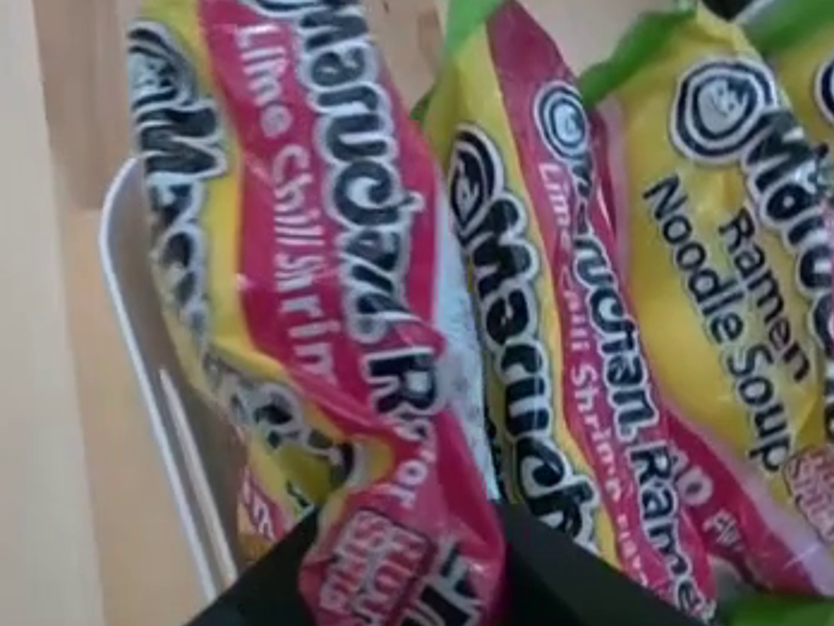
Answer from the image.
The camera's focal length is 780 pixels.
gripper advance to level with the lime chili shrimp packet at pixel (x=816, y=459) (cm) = 3.7
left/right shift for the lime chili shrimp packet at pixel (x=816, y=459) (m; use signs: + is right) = 0.079
